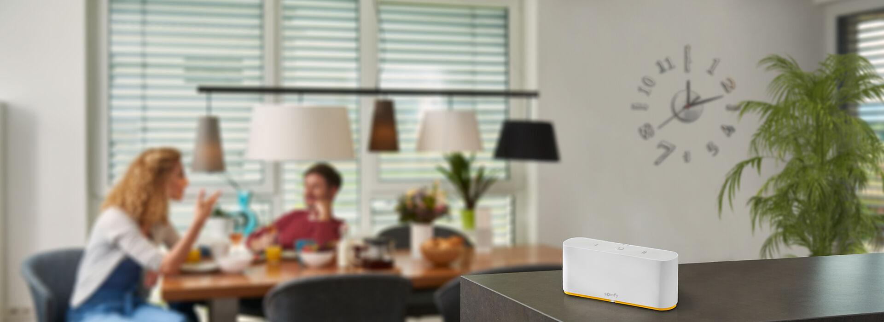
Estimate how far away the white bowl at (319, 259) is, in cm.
260.0
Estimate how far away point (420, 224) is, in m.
2.766
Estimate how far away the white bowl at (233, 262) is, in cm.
250.4
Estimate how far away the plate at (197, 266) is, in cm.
255.3
